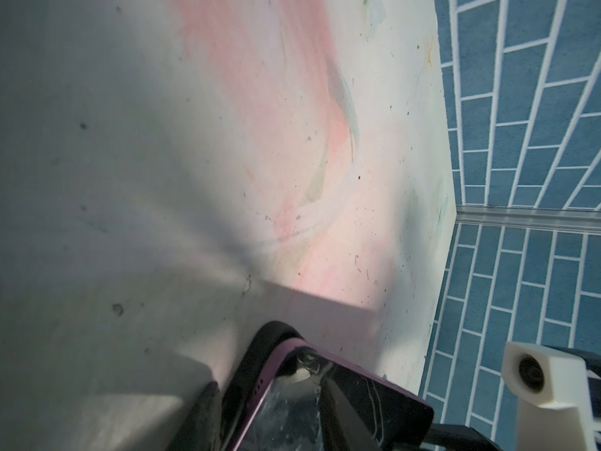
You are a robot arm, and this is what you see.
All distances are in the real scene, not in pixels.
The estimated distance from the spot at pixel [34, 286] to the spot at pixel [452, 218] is 666 millimeters.
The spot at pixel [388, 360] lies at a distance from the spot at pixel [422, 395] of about 423 millimeters.
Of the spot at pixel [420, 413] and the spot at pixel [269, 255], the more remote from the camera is the spot at pixel [420, 413].
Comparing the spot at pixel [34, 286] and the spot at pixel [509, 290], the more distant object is the spot at pixel [509, 290].
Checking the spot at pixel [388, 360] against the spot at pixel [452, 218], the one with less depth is the spot at pixel [388, 360].
